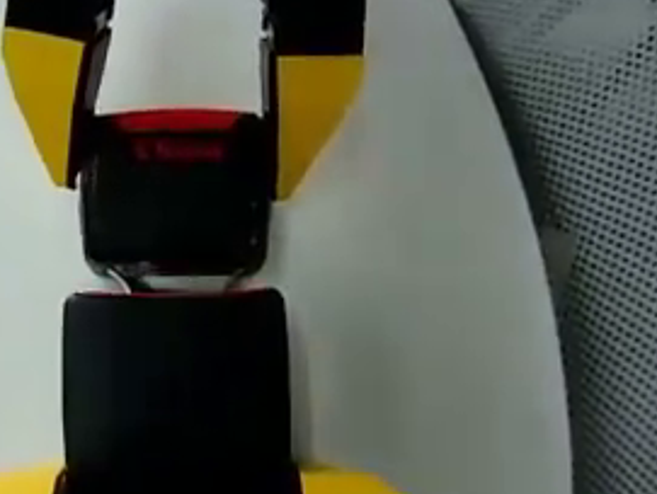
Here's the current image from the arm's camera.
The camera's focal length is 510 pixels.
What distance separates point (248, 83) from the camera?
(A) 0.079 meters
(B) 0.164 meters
B
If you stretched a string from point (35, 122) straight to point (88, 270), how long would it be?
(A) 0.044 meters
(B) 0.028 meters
A
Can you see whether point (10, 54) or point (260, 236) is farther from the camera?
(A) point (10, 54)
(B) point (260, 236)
B
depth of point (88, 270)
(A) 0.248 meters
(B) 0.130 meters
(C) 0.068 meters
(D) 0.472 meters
B
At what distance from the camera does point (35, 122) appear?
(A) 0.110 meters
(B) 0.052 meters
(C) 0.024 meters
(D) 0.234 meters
A
